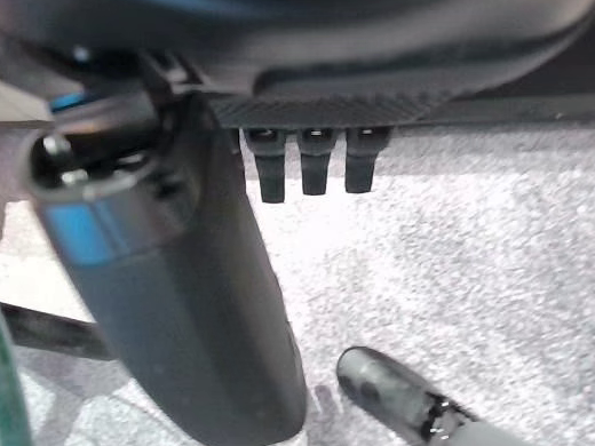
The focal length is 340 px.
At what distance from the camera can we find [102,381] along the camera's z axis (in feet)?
1.423

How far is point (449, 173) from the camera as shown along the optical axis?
0.503 m

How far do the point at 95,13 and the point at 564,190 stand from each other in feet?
1.872

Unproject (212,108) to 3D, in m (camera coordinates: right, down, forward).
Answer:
(-0.016, -0.022, 0.064)

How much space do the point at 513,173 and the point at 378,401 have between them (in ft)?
1.161

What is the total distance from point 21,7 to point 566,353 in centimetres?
51.8

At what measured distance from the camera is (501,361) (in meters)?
0.403

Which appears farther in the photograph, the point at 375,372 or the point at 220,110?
the point at 375,372

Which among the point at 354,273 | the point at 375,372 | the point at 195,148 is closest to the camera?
the point at 195,148

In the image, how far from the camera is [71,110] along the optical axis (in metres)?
0.049

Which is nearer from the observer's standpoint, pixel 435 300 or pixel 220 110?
pixel 220 110

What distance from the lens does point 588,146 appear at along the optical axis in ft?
1.609

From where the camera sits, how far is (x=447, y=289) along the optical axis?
0.442 m

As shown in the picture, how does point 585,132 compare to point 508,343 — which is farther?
point 585,132

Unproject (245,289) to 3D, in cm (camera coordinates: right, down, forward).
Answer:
(-1.0, 1.3, 6.6)

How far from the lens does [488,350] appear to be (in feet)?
1.343

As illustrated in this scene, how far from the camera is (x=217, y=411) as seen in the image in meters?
0.073

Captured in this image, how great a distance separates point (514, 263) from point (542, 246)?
4.3 centimetres

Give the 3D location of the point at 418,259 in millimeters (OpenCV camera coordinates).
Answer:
(157, 47, 461)

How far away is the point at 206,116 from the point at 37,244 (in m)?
0.644

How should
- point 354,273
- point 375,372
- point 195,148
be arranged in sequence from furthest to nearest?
point 354,273
point 375,372
point 195,148

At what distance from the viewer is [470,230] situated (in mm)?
468

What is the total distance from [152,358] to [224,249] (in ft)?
0.082
